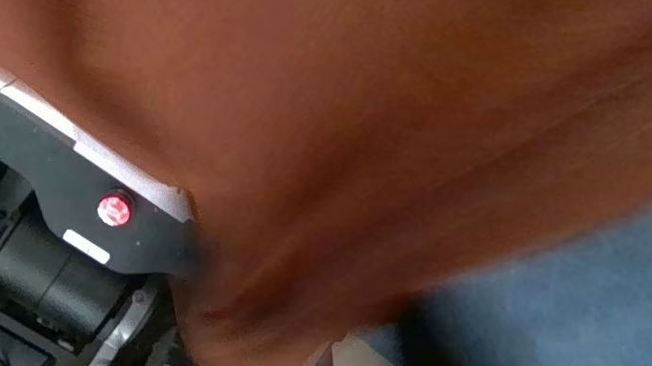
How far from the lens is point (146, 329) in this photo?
23.67 inches

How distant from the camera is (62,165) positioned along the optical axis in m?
0.46

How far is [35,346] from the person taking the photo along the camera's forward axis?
550 mm

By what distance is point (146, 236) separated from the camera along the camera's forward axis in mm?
491

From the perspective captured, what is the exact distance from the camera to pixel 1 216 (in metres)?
0.57

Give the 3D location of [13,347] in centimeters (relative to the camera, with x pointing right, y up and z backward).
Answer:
(-30.6, -16.2, -54.5)

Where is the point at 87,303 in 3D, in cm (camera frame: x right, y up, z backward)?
(-23.3, -11.8, -55.7)

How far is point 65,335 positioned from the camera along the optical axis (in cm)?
56.8

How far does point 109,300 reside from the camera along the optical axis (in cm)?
56.0

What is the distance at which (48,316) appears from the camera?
0.56m

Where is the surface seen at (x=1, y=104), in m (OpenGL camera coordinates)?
(-0.248, 0.061, -0.433)

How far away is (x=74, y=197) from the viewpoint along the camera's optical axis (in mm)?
472

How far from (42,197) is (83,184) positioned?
0.126 ft

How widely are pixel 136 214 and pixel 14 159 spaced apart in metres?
0.11
